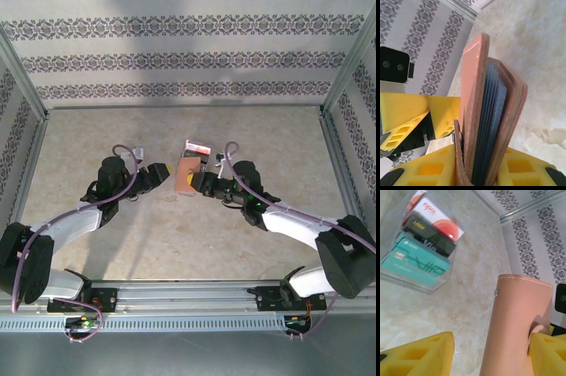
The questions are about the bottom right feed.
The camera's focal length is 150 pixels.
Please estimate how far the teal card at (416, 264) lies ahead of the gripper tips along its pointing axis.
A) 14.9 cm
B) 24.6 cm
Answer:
A
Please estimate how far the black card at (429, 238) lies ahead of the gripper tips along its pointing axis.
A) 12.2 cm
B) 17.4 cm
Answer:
B
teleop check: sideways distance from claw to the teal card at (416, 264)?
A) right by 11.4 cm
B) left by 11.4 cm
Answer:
B
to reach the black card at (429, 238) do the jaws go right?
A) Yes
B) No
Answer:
B
